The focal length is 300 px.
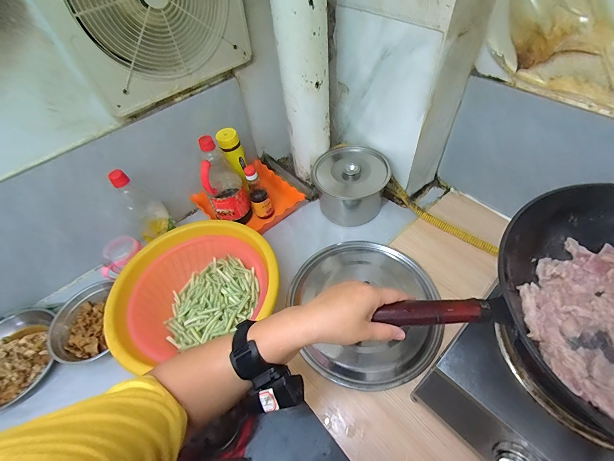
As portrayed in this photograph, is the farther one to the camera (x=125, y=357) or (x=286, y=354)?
(x=125, y=357)

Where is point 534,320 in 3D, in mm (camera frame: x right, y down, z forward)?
(321, 127, 418)

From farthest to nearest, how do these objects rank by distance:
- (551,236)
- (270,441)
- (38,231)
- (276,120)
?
(270,441) > (276,120) > (38,231) > (551,236)

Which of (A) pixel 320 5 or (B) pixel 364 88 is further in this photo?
(B) pixel 364 88

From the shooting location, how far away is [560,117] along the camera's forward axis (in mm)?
586

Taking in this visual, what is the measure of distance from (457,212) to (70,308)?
1009 millimetres

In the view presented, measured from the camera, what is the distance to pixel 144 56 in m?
0.598

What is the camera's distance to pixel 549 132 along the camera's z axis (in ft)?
1.995

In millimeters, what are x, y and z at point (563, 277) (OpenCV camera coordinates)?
(396, 72, 456)

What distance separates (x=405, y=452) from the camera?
50.5 cm

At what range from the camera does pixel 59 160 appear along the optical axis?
0.622 metres

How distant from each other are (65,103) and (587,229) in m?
0.943

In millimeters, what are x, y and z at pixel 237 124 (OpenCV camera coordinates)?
(-207, -317, 883)

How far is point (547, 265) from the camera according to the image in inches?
18.14

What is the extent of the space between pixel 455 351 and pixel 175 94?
78.2 centimetres

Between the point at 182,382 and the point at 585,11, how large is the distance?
0.788 meters

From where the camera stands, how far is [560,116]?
586 millimetres

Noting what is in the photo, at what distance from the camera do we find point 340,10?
0.660 m

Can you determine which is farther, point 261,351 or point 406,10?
point 406,10

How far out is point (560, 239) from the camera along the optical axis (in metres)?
0.477

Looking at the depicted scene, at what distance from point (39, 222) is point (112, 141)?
0.271 meters

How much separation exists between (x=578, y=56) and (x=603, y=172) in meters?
0.220

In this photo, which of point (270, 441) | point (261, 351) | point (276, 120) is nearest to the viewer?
point (261, 351)
